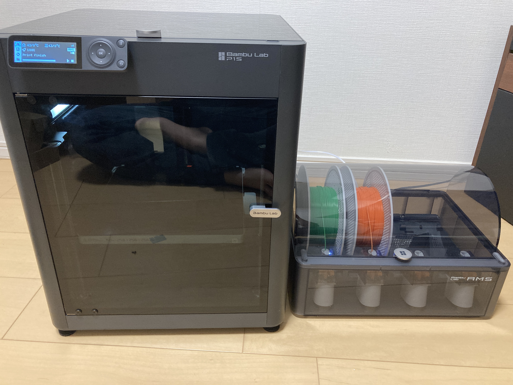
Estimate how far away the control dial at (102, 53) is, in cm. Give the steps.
Endpoints: (87, 53), (114, 53)
Actual size ~ 3.0 cm
Size in the image = 114 - 87 = 27 px
Focal length ~ 410 px
Depth = focal length * actual size / size in the image = 410 * 3.0 / 27 = 45.6 cm
